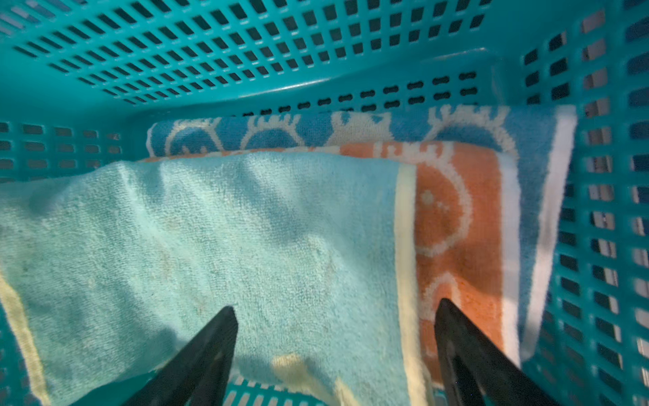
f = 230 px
If air were blown at the towel at 530,133 from the photo's middle outward, which way would the towel at 530,133 be pushed, right or left?
=> right
Panning which way, right or left, would be sensible if you want the towel at 530,133 centred in the shot?
=> right
Suppose the right side of the image were blacked out. Would the part of the teal basket at 106,66 be hidden?
=> no
Which side of centre would the teal basket at 106,66 appear on in a copy of this photo wrongly mirrored left-to-right twice, right or left?
=> left
